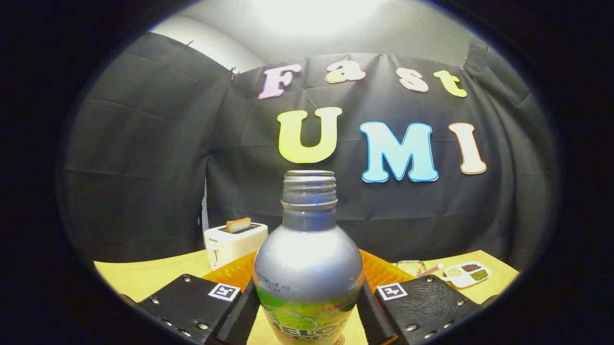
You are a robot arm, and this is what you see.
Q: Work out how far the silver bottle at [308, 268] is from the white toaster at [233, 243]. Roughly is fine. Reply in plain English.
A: The silver bottle at [308, 268] and the white toaster at [233, 243] are 370 millimetres apart.
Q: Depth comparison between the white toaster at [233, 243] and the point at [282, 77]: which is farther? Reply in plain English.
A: Between the white toaster at [233, 243] and the point at [282, 77], the object deeper in the scene is the point at [282, 77].
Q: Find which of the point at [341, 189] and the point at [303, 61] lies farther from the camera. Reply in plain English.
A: Between the point at [341, 189] and the point at [303, 61], the greater distance from the camera belongs to the point at [303, 61].
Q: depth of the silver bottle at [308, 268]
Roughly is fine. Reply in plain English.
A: The distance between the lens and the silver bottle at [308, 268] is 66 millimetres.
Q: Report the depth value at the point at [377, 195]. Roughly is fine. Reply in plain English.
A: The distance between the lens and the point at [377, 195] is 600 millimetres.
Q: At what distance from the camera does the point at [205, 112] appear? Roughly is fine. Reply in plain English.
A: The point at [205, 112] is at a depth of 849 millimetres.
